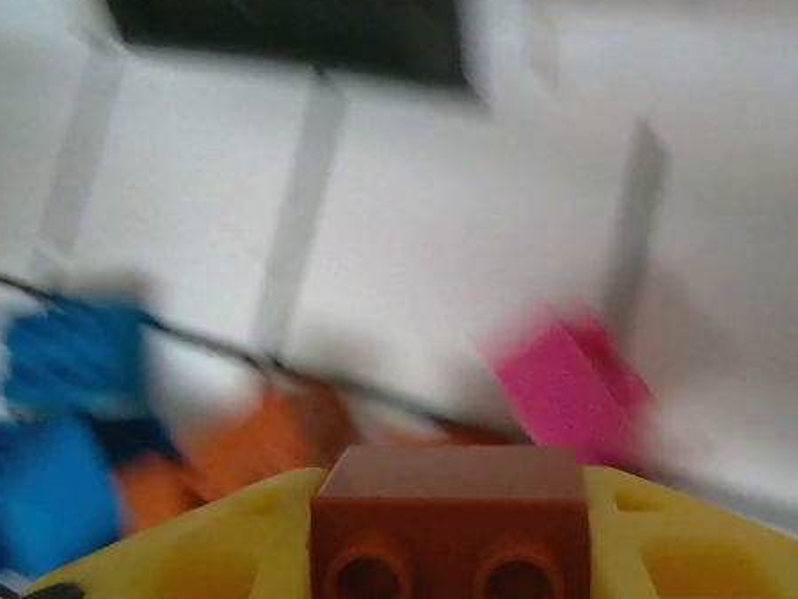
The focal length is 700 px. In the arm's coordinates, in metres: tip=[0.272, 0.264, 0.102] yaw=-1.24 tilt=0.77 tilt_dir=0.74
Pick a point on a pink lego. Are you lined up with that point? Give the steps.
Pink lego: pixel (578, 399)
Where the gripper would land if lowered vertically: (448, 510)
Offset right in the image ≈ 0.007 m
Offset up in the image ≈ 0.015 m
Image right, in the arm's axes = (cos(yaw), sin(yaw)) = (cos(-1.24), sin(-1.24)) = (0.325, -0.946)
Image up, in the arm's axes = (-sin(yaw), cos(yaw)) = (0.946, 0.325)
Move = offset right × image right + offset up × image up = 0.007 × (0.325, -0.946) + 0.015 × (0.946, 0.325) = (0.016, -0.002) m
Target = tip + move = (0.272, 0.264) + (0.016, -0.002) = (0.288, 0.262) m
Distance to move = √(0.016² + (-0.002)²) = 0.016 m
Lined up (within 0.02 m)? 0.016 < 0.02, so yes
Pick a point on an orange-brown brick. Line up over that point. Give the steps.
Orange-brown brick: pixel (452, 559)
Where the gripper would land if lowered vertically: (448, 510)
Offset right in the image ≈ 0.009 m
Offset up in the image ≈ -0.002 m
Image right, in the arm's axes = (cos(yaw), sin(yaw)) = (cos(-1.24), sin(-1.24)) = (0.325, -0.946)
Image up, in the arm's axes = (-sin(yaw), cos(yaw)) = (0.946, 0.325)
Move = offset right × image right + offset up × image up = 0.009 × (0.325, -0.946) + (-0.002) × (0.946, 0.325) = (0.001, -0.009) m
Target = tip + move = (0.272, 0.264) + (0.001, -0.009) = (0.273, 0.255) m
Distance to move = √(0.001² + (-0.009)²) = 0.009 m
Lined up to begin with (within 0.02 m)? 0.009 < 0.02, so yes
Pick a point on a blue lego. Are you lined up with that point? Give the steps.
Blue lego: pixel (75, 351)
Where the gripper would land if lowered vertically: (448, 510)
Offset right in the image ≈ -0.147 m
Offset up in the image ≈ 0.034 m
Image right, in the arm's axes = (cos(yaw), sin(yaw)) = (cos(-1.24), sin(-1.24)) = (0.325, -0.946)
Image up, in the arm's axes = (-sin(yaw), cos(yaw)) = (0.946, 0.325)
Move = offset right × image right + offset up × image up = -0.147 × (0.325, -0.946) + 0.034 × (0.946, 0.325) = (-0.016, 0.150) m
Target = tip + move = (0.272, 0.264) + (-0.016, 0.150) = (0.256, 0.414) m
Distance to move = √((-0.016)² + 0.150²) = 0.151 m
Lined up (within 0.02 m)? 0.151 ≥ 0.02, so no
